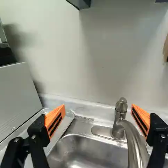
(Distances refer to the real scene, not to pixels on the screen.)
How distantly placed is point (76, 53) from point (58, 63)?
0.124m

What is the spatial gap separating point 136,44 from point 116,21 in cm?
11.3

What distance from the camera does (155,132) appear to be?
0.091 meters

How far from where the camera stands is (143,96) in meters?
0.353

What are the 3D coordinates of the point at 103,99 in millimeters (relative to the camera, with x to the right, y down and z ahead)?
(108, 86, 450)

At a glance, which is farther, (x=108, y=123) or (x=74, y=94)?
(x=74, y=94)

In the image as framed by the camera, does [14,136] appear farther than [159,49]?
Yes

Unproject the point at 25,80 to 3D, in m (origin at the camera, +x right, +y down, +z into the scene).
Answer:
(-0.290, -0.015, 0.472)

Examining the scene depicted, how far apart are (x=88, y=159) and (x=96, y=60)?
504 millimetres

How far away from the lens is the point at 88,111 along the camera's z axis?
0.490m

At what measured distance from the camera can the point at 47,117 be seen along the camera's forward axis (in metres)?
0.144

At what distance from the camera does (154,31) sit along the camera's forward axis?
0.256m

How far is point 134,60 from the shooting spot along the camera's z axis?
0.315m

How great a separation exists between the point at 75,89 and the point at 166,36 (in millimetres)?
461

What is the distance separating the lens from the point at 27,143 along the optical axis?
0.110 m

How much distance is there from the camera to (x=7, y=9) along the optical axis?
18.24 inches

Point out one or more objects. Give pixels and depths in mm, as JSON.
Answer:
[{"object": "faucet", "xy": [134, 140], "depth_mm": 161}]
